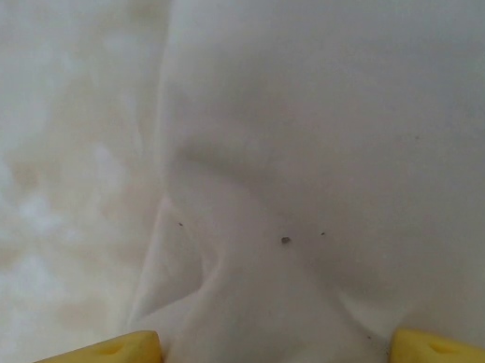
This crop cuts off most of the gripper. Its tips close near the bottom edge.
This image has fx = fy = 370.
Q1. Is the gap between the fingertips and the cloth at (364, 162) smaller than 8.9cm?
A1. Yep.

